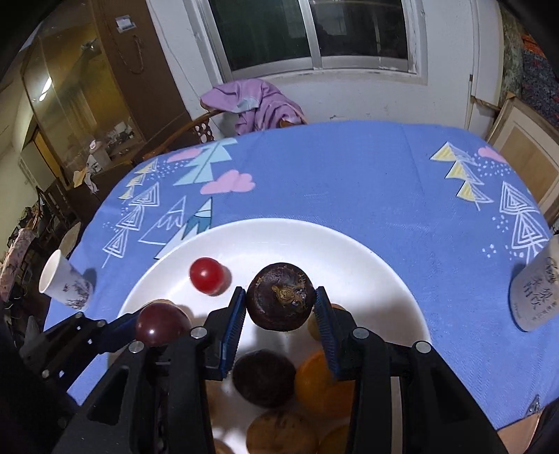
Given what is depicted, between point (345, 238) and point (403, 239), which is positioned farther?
point (403, 239)

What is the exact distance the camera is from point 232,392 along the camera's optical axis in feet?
0.42

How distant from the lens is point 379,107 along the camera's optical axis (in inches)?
35.62

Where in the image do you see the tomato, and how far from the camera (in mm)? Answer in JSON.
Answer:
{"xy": [206, 280], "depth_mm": 168}

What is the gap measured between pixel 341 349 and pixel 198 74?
1365 mm

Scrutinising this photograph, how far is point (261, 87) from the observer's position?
2.358 ft

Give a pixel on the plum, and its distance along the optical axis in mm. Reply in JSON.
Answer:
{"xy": [158, 323], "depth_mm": 101}

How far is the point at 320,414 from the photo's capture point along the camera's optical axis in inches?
3.39

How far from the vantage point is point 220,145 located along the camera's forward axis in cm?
37.1

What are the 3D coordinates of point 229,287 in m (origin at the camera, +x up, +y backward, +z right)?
(-0.044, -0.185, -0.045)

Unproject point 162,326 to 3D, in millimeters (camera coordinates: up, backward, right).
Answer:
(-50, -101, -66)

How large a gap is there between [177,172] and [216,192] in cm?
13.9

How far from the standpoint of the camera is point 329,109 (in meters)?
0.99

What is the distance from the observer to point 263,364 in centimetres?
11.8

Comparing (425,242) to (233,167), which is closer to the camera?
(425,242)

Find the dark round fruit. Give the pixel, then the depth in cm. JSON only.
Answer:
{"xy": [279, 300], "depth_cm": 11.0}

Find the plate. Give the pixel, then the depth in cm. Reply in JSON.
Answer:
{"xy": [367, 265], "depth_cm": 14.8}

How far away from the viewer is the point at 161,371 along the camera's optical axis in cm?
6.3

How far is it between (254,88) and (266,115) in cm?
14.1

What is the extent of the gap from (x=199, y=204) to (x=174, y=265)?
122mm

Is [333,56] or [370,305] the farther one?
[333,56]
